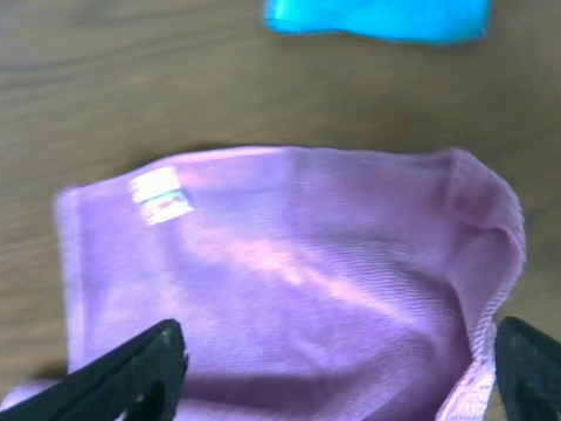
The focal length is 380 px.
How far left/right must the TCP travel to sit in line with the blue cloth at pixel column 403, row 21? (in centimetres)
4.3 cm to the right
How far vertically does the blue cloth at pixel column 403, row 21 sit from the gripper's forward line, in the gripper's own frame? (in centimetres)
8.0 cm up
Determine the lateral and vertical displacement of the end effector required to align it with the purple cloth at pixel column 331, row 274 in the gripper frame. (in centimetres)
0.2 cm to the left and 5.2 cm down
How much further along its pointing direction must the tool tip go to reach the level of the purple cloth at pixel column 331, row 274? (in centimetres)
10.9 cm
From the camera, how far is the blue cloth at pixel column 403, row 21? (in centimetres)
24.3 cm
